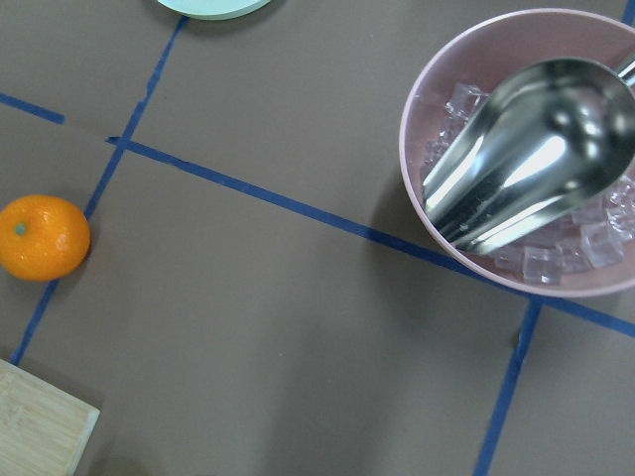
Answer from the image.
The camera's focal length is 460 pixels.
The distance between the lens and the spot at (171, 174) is 439 millimetres.
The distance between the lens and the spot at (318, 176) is 422 millimetres.
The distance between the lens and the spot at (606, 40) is 335 millimetres.
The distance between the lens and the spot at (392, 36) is 441 millimetres.
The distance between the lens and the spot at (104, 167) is 449 millimetres.
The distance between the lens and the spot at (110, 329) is 415 millimetres.
